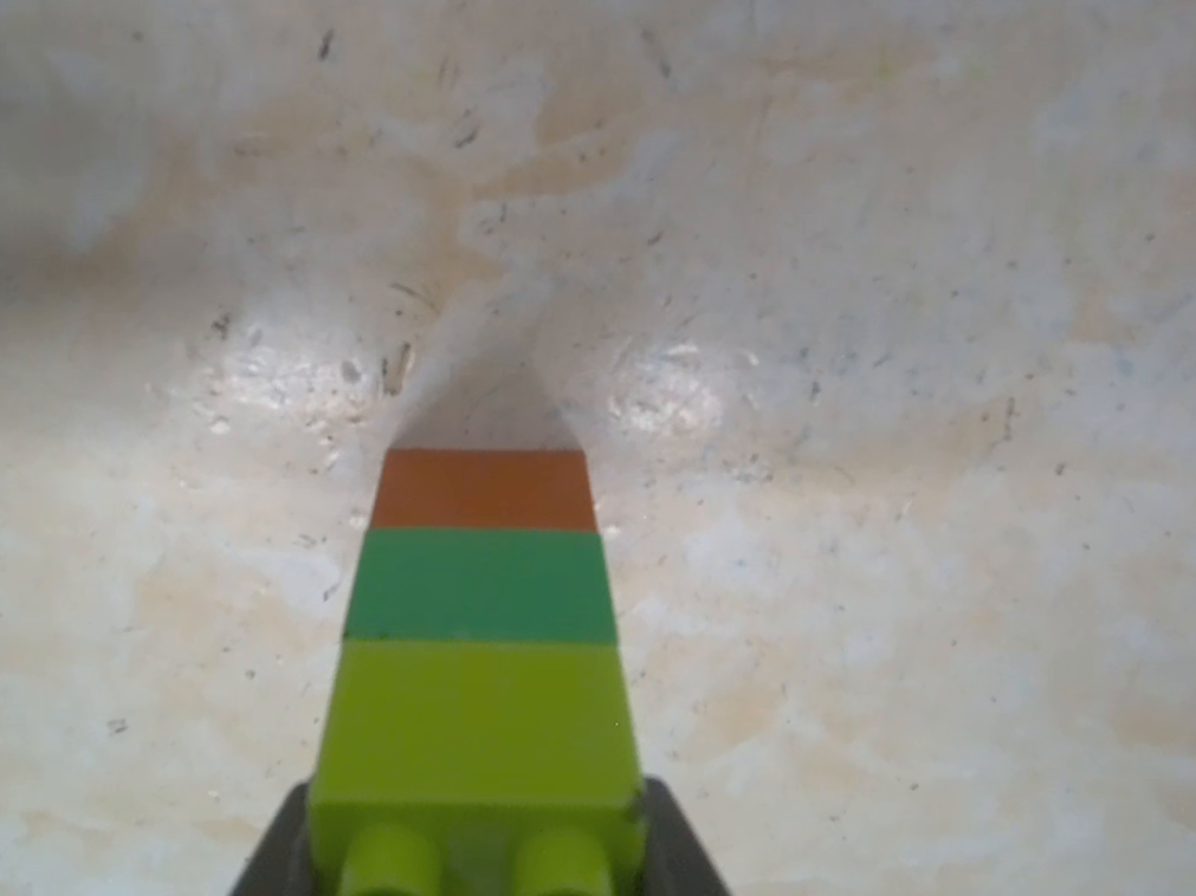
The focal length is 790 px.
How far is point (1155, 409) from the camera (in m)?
0.112
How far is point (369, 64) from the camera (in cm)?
9.2
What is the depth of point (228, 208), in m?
0.099
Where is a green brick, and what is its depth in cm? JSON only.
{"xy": [447, 584], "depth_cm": 8.8}
